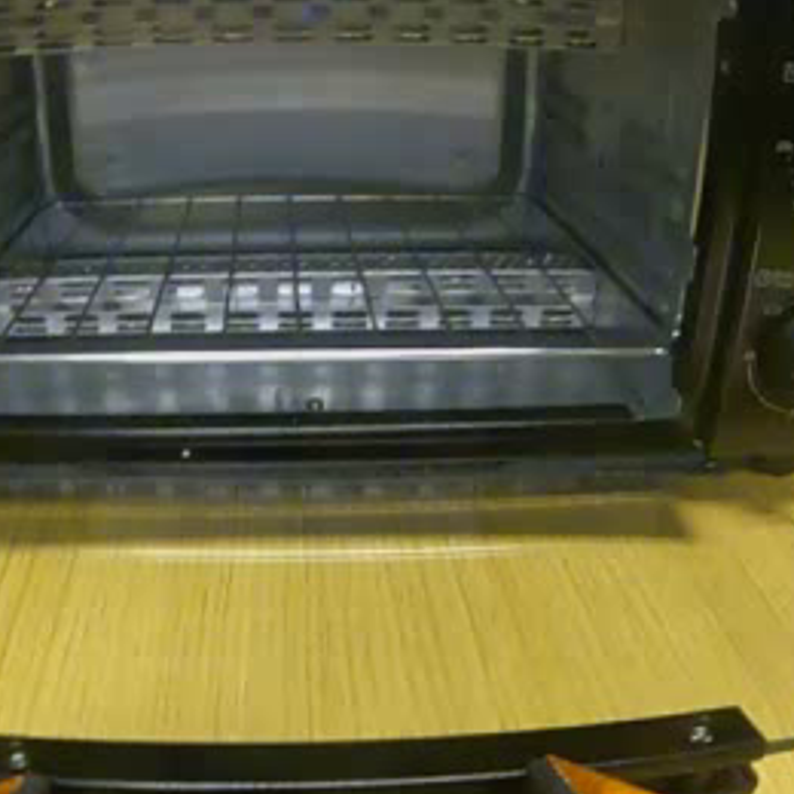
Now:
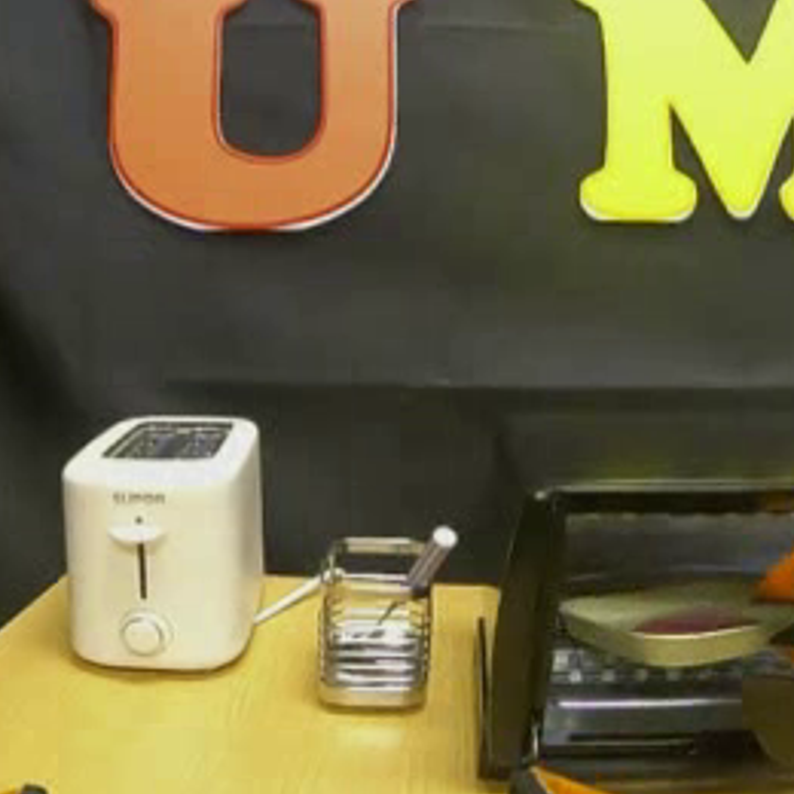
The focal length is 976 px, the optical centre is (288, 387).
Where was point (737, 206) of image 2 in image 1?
out of view
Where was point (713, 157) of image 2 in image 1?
out of view
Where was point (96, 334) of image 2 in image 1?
out of view
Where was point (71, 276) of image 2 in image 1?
out of view
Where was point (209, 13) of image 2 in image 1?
out of view
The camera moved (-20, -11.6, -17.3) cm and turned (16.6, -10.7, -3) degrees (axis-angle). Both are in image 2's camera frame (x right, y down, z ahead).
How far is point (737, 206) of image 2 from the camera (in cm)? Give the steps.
Match in image 1: out of view, so can't triangulate
Depth by eye: about 79.5 cm
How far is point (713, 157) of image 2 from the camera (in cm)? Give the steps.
Match in image 1: out of view, so can't triangulate
Depth by eye: about 79.4 cm
